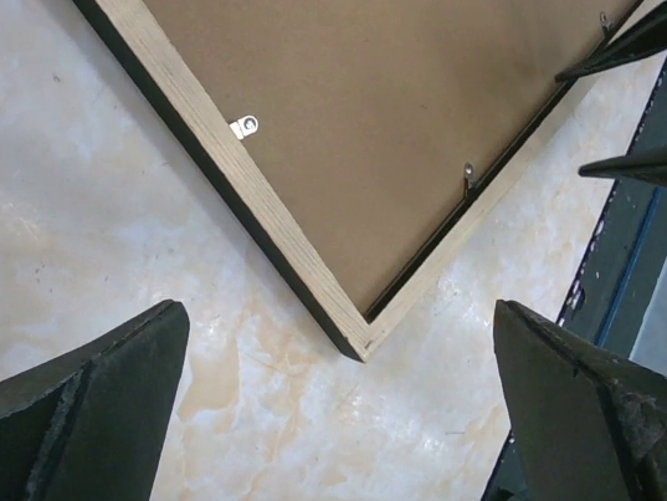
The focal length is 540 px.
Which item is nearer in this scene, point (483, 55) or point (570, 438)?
point (570, 438)

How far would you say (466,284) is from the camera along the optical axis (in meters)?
0.353

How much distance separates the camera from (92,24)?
0.206 m

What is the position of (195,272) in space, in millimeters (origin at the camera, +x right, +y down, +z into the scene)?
(-62, 10, 243)

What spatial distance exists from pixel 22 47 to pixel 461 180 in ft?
0.768

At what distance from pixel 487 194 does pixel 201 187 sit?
0.578 ft

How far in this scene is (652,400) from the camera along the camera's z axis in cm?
8.1

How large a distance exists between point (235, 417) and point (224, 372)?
2.4 centimetres

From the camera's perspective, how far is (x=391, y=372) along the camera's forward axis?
32.2cm

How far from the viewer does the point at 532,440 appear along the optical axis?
12.1 cm

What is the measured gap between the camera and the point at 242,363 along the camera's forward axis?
0.860 feet

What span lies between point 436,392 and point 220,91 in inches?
9.02

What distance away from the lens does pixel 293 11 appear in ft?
0.819

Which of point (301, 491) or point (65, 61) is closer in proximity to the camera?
point (65, 61)

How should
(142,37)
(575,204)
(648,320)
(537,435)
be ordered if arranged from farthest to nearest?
(648,320) → (575,204) → (142,37) → (537,435)

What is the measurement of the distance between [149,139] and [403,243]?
0.477 ft

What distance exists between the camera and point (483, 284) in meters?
0.363

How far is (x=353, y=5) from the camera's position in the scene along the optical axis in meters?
0.270

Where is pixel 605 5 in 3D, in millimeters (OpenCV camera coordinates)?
(208, -187, 403)

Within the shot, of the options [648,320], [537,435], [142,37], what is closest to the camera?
[537,435]

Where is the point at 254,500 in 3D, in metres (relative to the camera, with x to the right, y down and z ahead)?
(-0.040, 0.127, 0.274)

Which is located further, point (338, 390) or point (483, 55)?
point (483, 55)

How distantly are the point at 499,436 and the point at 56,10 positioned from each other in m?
0.374
